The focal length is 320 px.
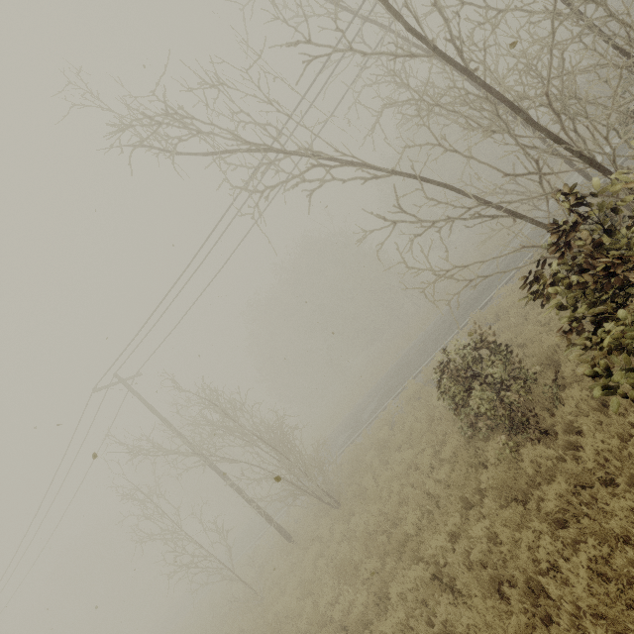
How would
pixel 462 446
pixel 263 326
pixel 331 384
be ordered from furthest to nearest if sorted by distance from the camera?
pixel 331 384, pixel 263 326, pixel 462 446

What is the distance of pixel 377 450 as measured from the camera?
46.0ft

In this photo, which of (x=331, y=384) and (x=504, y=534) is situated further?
(x=331, y=384)

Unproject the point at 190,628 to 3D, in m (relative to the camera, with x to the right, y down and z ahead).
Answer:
(-8.08, 19.93, 20.28)

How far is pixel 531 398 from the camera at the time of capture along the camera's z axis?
22.7 ft

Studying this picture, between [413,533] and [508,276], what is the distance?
44.0ft

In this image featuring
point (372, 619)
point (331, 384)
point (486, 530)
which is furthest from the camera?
point (331, 384)

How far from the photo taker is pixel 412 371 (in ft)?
61.6

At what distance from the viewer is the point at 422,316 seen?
2991cm

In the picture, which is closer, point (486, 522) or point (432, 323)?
point (486, 522)

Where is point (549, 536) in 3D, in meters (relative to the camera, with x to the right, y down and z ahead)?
(3.67, 3.46, 5.00)

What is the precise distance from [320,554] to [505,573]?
28.1ft

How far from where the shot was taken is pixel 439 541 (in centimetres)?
660

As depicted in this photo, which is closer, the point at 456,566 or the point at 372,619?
the point at 456,566

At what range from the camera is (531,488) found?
19.9ft

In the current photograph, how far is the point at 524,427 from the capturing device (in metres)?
6.90

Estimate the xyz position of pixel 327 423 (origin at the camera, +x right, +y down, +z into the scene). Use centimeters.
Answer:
(105, 1070, 3186)

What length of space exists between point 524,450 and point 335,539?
7.72m
